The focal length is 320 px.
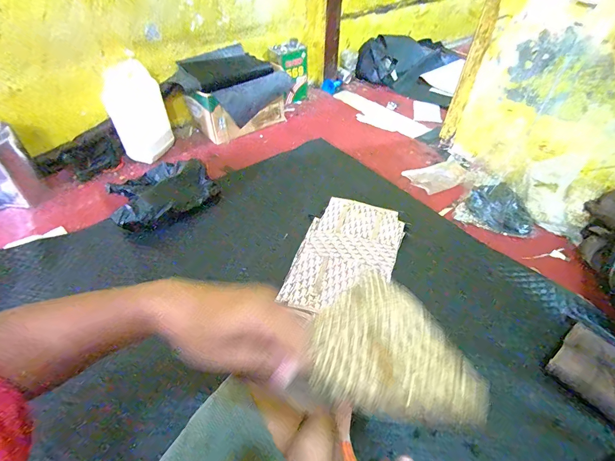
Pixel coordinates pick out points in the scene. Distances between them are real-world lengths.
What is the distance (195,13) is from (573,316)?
5.448 ft

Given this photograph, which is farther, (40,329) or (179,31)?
(179,31)

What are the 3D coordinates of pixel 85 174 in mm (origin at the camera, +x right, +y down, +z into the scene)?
(-883, -225, 1292)

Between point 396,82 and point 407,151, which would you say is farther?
point 396,82

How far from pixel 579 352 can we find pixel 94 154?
5.550 feet

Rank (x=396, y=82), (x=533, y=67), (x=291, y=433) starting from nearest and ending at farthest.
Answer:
(x=291, y=433) → (x=533, y=67) → (x=396, y=82)

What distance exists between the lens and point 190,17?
1323 millimetres

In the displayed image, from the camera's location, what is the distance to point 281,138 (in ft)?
5.134

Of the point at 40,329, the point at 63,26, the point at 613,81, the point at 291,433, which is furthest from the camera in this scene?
the point at 63,26

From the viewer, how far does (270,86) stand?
148.5 centimetres

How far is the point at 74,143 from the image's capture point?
1303 millimetres

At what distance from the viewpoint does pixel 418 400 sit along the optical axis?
661 millimetres

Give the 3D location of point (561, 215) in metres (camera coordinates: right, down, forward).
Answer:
(0.835, -0.048, 1.066)

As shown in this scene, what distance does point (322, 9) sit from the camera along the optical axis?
1697mm

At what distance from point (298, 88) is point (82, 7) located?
0.952 metres

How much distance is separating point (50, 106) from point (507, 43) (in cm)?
170.8

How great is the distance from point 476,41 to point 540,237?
724mm

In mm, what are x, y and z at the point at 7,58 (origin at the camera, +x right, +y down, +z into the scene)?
(-983, -565, 1065)

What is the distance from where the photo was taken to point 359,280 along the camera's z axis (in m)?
0.806

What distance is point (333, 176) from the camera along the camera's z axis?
121.1cm

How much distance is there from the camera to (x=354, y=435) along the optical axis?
605 mm

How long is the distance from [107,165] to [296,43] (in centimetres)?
105.9
